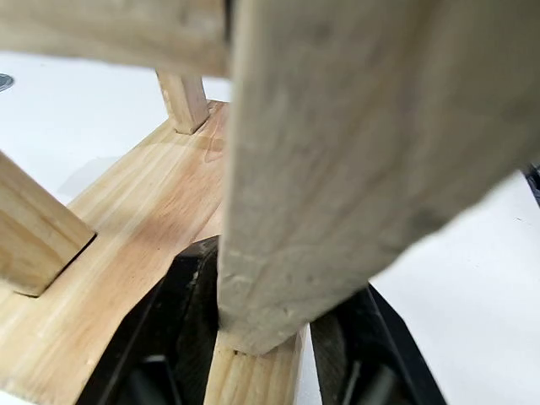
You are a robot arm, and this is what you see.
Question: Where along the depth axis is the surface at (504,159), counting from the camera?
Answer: Close to 0.034 m.

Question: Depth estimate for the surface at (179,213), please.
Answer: Around 0.164 m.

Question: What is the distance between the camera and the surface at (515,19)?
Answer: Estimated at 0.026 m.

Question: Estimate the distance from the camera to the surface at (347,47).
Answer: Somewhere near 0.029 m.

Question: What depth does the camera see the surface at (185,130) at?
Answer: Approximately 0.231 m.

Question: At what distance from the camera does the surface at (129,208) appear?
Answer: Looks like 0.165 m.

